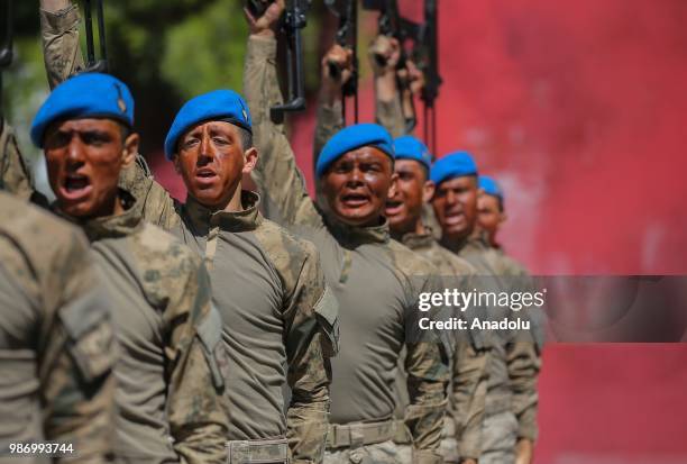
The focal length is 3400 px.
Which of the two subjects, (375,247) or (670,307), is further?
(670,307)

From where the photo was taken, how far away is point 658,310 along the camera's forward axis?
18.8m

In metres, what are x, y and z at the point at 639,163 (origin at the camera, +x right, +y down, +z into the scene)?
(3.33, -0.77, 38.22)

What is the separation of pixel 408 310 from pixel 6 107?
688 inches

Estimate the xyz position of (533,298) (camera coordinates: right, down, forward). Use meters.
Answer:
(1.23, 0.43, 22.02)

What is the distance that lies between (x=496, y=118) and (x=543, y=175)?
948 mm

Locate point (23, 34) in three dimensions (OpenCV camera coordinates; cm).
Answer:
(-314, -194, 3331)

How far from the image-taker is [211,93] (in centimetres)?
1169

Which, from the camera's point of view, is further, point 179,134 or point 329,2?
point 329,2

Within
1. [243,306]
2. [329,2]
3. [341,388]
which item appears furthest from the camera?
[329,2]

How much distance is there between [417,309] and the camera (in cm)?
1445

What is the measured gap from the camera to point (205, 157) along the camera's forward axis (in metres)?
11.6

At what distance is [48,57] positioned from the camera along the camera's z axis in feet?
39.1

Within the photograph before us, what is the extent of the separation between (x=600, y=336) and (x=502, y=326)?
2927 mm

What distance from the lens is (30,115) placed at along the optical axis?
31922mm

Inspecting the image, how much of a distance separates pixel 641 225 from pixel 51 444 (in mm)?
30861

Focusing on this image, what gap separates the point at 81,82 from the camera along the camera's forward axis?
9195 millimetres

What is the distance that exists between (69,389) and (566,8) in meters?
31.7

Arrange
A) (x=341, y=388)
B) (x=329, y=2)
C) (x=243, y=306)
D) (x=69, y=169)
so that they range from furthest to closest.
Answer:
(x=329, y=2), (x=341, y=388), (x=243, y=306), (x=69, y=169)

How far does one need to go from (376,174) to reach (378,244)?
300 mm

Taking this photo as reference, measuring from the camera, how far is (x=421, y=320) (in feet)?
47.7

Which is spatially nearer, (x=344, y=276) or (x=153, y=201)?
(x=153, y=201)

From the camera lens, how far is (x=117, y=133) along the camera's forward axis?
9250 mm
